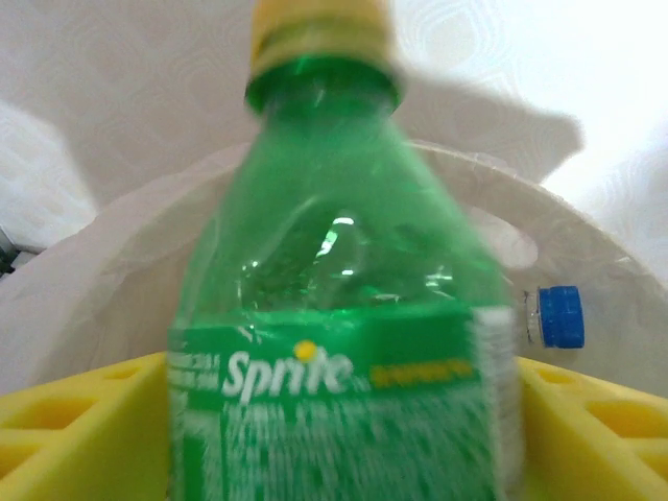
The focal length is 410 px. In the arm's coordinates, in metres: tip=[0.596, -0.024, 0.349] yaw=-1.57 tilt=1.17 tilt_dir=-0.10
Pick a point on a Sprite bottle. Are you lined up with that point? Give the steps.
Sprite bottle: at (339, 344)
Where the gripper would land, going straight down: (336, 376)
Gap right in the image ≈ -0.007 m
Gap up in the image ≈ -0.007 m (measured in the arm's xy plane; from this camera angle, the point appears above the landing spot)
Image right, in the arm's axes = (cos(yaw), sin(yaw)) = (cos(-1.57), sin(-1.57)) = (0.001, -1.000)
Image up, in the arm's axes = (-sin(yaw), cos(yaw)) = (1.000, 0.001)
Move = gap right * image right + gap up * image up = -0.007 * (0.001, -1.000) + (-0.007) * (1.000, 0.001) = (-0.007, 0.007) m
Goal = tip + move = (0.596, -0.024) + (-0.007, 0.007) = (0.589, -0.017) m
Length of the move = sqrt((-0.007)^2 + 0.007^2) = 0.010 m
Lined up (within 0.02 m)? 0.010 < 0.02, so yes
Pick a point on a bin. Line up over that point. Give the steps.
Bin: at (590, 245)
Where the gripper would land, going straight down: (336, 376)
Gap right in the image ≈ 0.139 m
Gap up in the image ≈ 0.093 m
Image right, in the arm's axes = (cos(yaw), sin(yaw)) = (cos(-1.57), sin(-1.57)) = (0.001, -1.000)
Image up, in the arm's axes = (-sin(yaw), cos(yaw)) = (1.000, 0.001)
Move = gap right * image right + gap up * image up = 0.139 * (0.001, -1.000) + 0.093 * (1.000, 0.001) = (0.093, -0.139) m
Goal = tip + move = (0.596, -0.024) + (0.093, -0.139) = (0.689, -0.163) m
Length of the move = sqrt(0.093^2 + (-0.139)^2) = 0.167 m
Lined up to begin with (within 0.02 m)? 0.167 >= 0.02, so no
